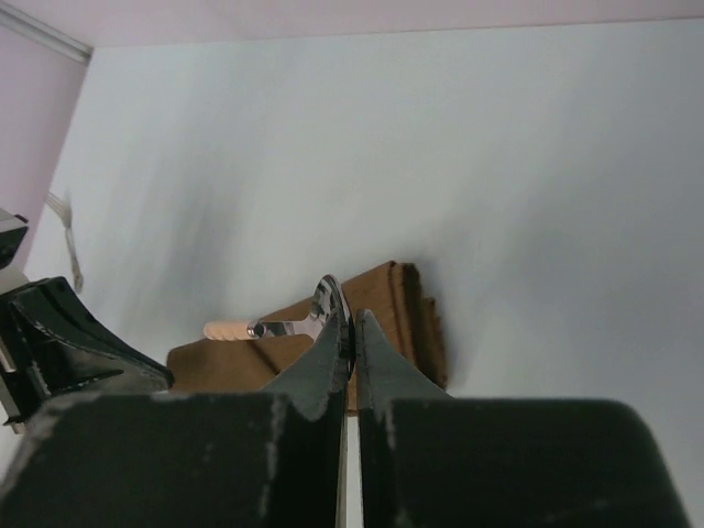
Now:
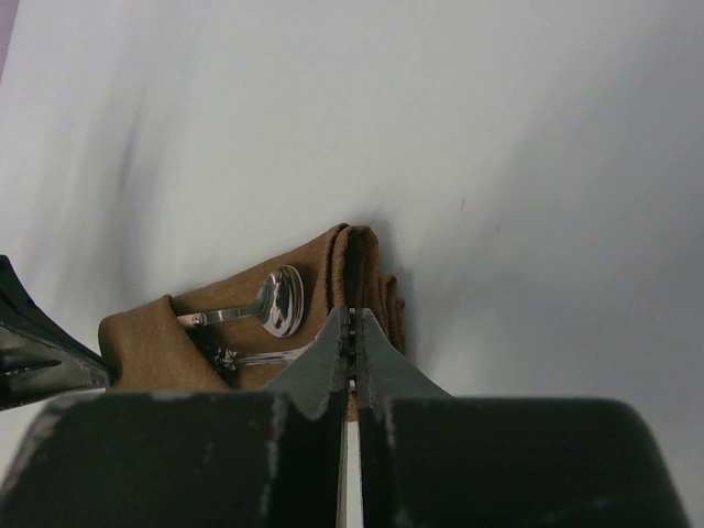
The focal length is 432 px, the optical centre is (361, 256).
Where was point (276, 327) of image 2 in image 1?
hidden
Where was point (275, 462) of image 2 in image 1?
on the gripper
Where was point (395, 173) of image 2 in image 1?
[432, 220]
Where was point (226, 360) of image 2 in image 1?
hidden
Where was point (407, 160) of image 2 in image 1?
[441, 209]
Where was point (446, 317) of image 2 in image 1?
[478, 330]
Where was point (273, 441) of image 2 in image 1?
on the gripper
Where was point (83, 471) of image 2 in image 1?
on the gripper
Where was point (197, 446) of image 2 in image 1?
on the gripper
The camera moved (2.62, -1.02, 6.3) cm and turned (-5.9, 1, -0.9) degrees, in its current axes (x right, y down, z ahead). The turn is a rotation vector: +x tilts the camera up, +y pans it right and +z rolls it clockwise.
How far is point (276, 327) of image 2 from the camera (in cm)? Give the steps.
In image 1: hidden, so can't triangulate
Depth by eye ≈ 24.6 cm
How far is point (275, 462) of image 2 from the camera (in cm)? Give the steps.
In image 1: it moves with the camera, so can't triangulate
Depth by eye ≈ 3.4 cm
